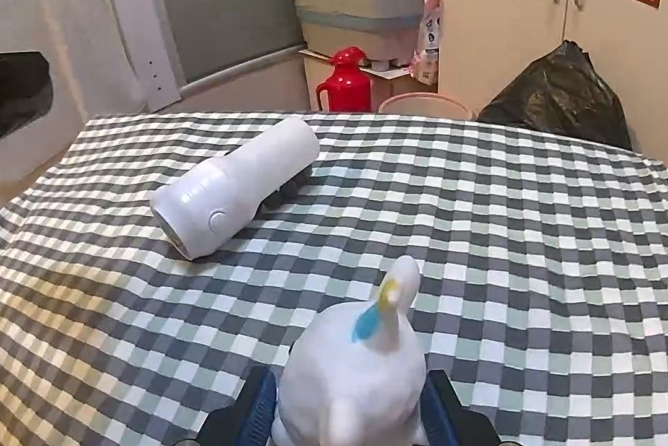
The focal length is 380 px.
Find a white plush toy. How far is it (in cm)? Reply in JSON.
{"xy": [354, 372], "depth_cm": 9.6}
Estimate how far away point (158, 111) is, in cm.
106.7
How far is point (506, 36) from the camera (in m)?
0.672
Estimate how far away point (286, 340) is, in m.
0.158
